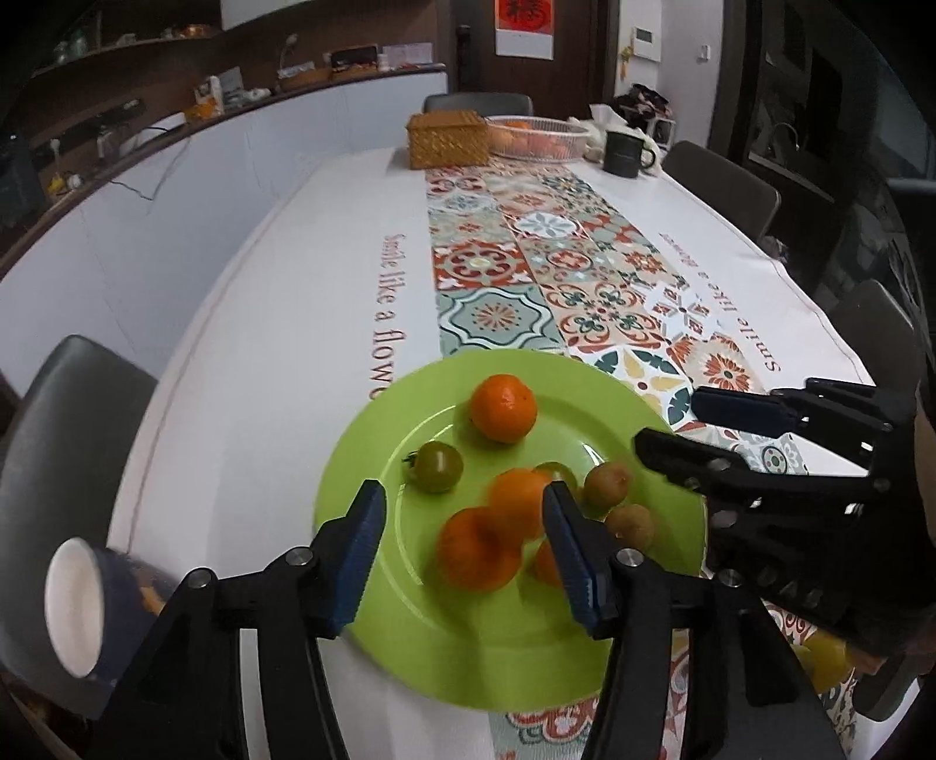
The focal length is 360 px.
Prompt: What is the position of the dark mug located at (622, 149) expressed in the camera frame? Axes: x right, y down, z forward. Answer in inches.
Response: [12.9, -20.2, 22.1]

